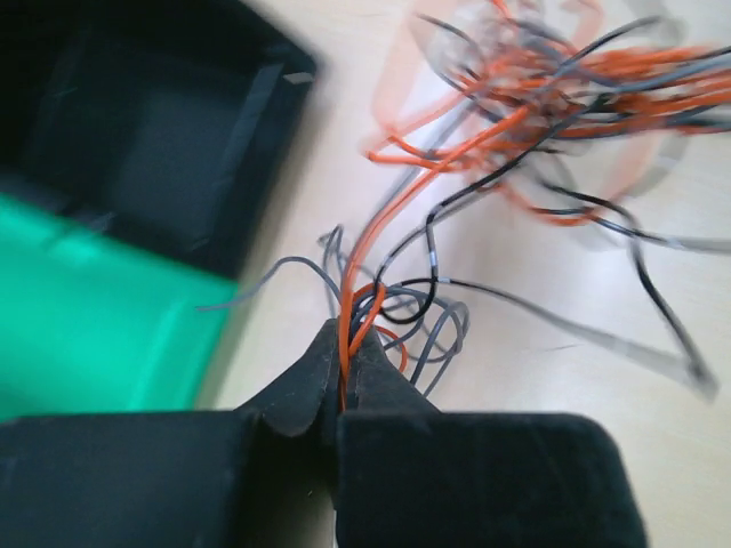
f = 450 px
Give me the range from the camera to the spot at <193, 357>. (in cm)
The camera is 21.0 centimeters from the spot at <193, 357>.
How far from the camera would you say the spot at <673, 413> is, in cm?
The camera is 21.2 centimeters from the spot at <673, 413>.
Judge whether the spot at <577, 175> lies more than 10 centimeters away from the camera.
Yes
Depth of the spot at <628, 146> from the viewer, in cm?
Estimated at 22.5 centimeters.
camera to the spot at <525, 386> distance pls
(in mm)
It's roughly 222 millimeters from the lens.
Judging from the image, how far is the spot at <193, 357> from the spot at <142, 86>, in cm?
About 17.0 centimeters apart.
